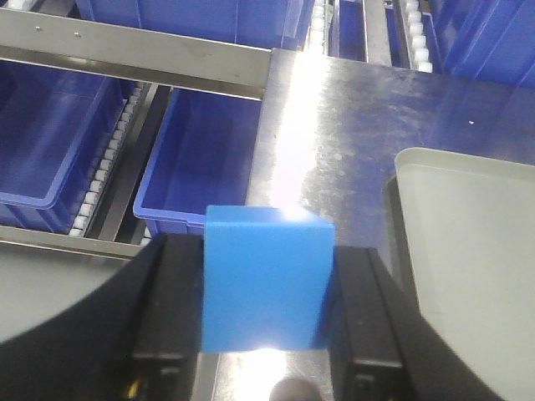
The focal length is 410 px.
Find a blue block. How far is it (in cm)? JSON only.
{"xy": [268, 255], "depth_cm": 10.6}
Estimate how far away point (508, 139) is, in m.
0.474
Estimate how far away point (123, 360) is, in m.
0.071
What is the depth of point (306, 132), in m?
0.441
